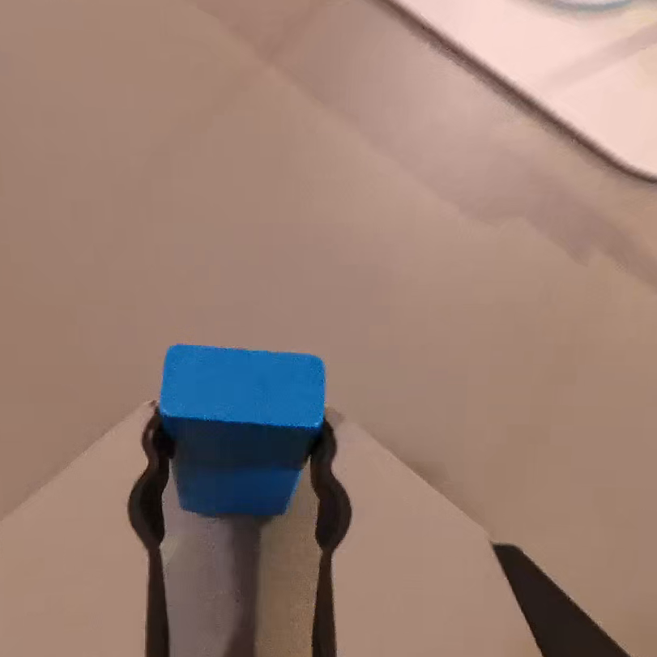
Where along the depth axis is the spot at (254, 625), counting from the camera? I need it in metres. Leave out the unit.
0.155

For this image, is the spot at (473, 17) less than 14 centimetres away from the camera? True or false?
false

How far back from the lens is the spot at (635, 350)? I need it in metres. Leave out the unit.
0.233

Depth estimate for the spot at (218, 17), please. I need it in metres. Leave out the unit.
0.281

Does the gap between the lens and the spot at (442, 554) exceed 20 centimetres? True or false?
false

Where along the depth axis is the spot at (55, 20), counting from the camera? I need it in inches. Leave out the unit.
10.3

